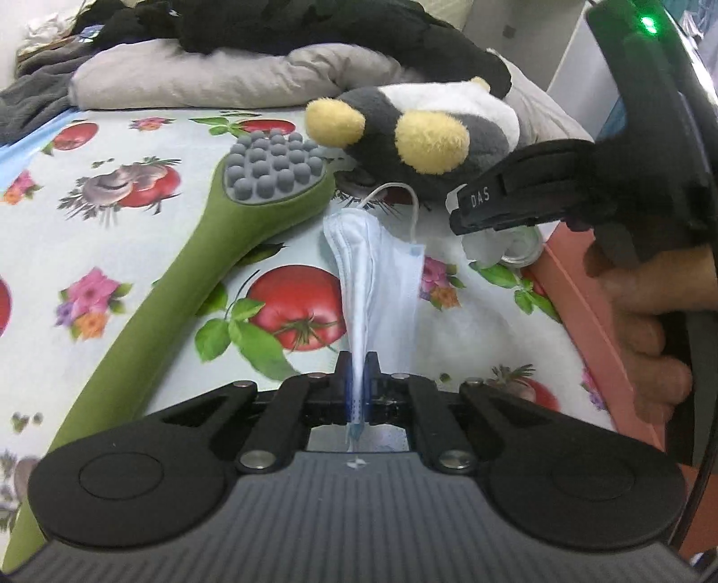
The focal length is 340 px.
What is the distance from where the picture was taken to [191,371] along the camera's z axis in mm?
165

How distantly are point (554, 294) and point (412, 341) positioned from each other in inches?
6.99

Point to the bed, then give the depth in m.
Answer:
[135,251], 0.205 m

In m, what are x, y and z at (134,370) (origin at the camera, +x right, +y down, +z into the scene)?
(-0.111, 0.044, 0.136)

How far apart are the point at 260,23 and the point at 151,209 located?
1.232ft

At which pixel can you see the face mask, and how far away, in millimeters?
(375,278), 186 millimeters

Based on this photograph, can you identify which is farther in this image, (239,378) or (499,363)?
(499,363)

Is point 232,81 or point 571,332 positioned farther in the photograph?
point 232,81

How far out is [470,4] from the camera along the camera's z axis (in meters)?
1.353

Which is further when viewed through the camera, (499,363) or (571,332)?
(571,332)

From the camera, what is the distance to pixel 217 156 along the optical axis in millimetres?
301

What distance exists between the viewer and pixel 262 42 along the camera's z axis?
0.416m

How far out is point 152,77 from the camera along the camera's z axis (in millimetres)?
344

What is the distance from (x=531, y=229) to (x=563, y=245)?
0.040m

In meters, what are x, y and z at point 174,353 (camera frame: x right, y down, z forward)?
(-0.105, 0.041, 0.168)

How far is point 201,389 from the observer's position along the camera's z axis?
160mm

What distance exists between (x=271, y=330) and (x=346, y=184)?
0.186m

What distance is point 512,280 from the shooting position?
0.292 metres

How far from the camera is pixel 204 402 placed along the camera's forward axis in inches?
3.22
